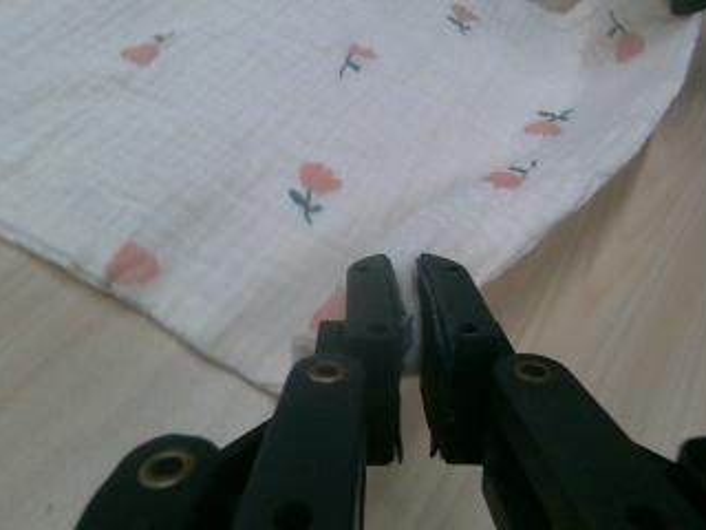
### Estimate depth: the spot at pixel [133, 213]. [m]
Looks like 0.168 meters.

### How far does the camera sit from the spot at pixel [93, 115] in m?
It's about 0.188 meters away.

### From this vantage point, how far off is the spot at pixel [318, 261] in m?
It's about 0.168 meters away.

